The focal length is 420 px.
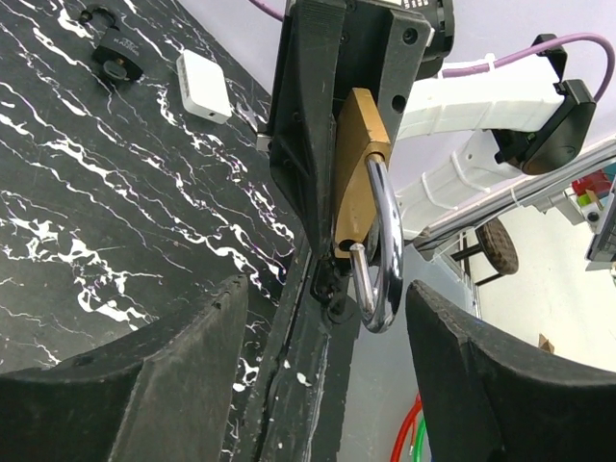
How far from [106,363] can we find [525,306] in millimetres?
2758

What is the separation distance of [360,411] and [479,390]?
583 mm

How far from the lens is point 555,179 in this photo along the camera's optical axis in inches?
31.85

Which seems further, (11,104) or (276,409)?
(276,409)

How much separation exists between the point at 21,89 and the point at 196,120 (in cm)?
22.1

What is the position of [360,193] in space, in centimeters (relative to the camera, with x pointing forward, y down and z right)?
(17.7, -1.6, 2.3)

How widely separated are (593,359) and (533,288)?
19.56 inches

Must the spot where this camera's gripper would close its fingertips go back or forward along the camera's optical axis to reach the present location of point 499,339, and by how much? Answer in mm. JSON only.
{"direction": "back", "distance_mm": 63}

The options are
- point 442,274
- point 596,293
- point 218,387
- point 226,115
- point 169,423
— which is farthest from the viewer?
point 596,293

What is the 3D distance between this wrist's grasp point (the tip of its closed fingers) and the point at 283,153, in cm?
11.6

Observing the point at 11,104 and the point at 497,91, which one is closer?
the point at 497,91

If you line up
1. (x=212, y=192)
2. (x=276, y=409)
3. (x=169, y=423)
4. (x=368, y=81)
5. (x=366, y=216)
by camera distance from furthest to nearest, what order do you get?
(x=212, y=192) → (x=276, y=409) → (x=368, y=81) → (x=366, y=216) → (x=169, y=423)

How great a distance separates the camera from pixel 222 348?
114 mm

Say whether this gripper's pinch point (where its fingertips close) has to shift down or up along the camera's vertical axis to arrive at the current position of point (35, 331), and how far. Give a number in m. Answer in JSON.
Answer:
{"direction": "down", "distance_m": 0.066}

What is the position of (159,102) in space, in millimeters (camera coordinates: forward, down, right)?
(581, -176, -202)

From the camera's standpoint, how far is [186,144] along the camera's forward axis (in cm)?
58.5

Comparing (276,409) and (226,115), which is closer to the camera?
(276,409)

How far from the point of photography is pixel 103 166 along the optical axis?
1.565 feet

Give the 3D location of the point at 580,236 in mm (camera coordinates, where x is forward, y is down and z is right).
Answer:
(2480, 33, 1701)

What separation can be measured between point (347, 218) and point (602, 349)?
8.576ft

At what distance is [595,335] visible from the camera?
2206 mm

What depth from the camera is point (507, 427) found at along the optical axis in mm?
60

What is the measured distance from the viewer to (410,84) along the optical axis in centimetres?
21.1

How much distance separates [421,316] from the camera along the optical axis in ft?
0.379

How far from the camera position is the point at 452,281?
104.8 centimetres

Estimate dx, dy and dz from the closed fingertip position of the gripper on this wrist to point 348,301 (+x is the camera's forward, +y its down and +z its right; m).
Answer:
(0.537, 0.098, 0.063)

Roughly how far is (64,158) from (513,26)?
2.262 ft
